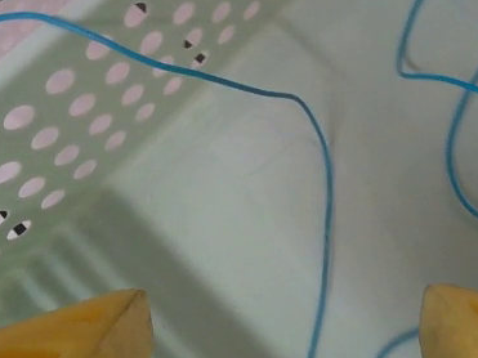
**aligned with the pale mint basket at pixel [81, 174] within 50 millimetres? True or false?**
False

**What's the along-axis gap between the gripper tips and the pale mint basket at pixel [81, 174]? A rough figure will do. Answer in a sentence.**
Projected onto the approach axis, the distance from the fingertips to the pale mint basket at pixel [81, 174] comes to 9 centimetres.

